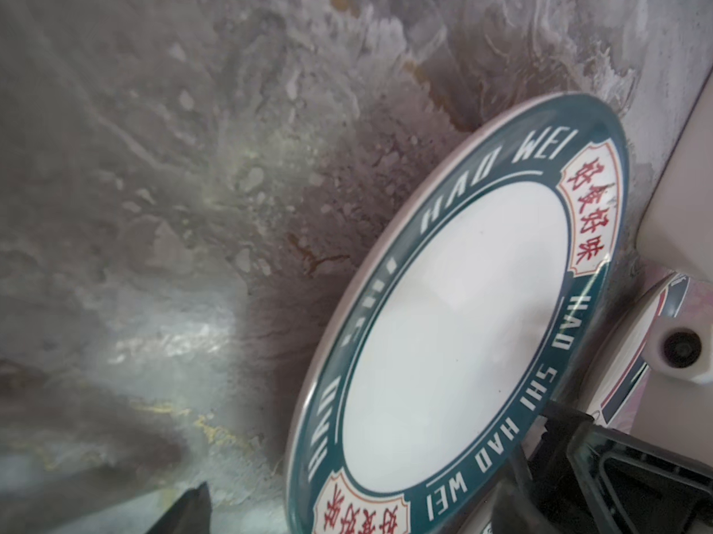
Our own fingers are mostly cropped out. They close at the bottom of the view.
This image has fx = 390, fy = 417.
Query: to get to the cream plate at (x=464, y=312), which way does the gripper go and how far on each axis
(A) left: 4.5 cm; up: 1.3 cm; forward: 6.5 cm
(B) right: 4.5 cm; up: 1.3 cm; forward: 6.5 cm
Result: B
